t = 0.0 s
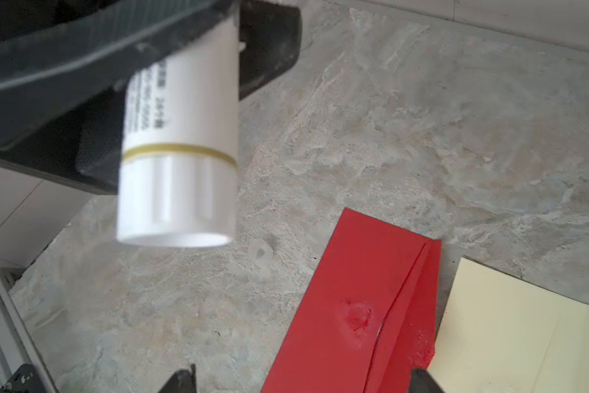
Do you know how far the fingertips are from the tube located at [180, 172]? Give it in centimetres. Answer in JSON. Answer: {"value_cm": 6.1}
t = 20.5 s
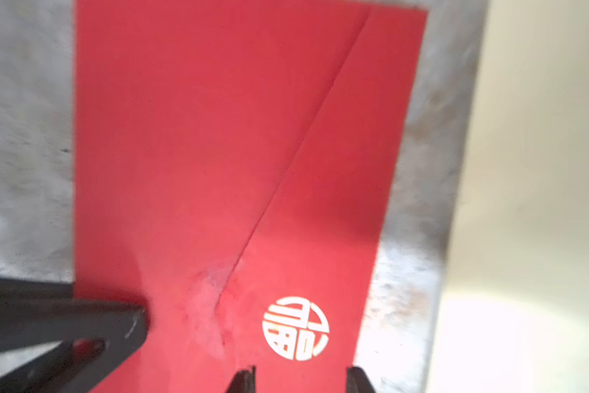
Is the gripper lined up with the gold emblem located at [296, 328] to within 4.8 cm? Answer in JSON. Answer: {"value": true}
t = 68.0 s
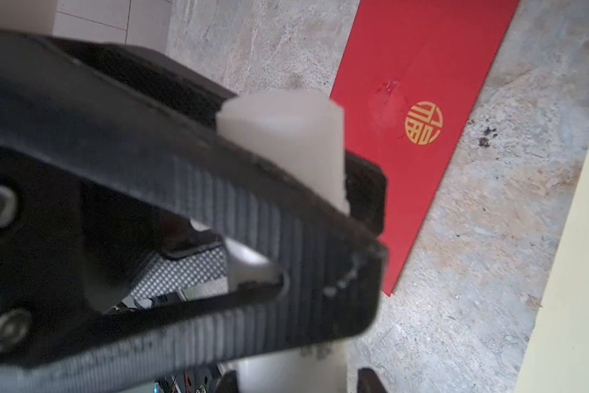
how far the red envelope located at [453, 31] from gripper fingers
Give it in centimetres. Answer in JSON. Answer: {"value_cm": 20.9}
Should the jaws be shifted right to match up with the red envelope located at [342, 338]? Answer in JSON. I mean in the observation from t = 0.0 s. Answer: {"value": true}
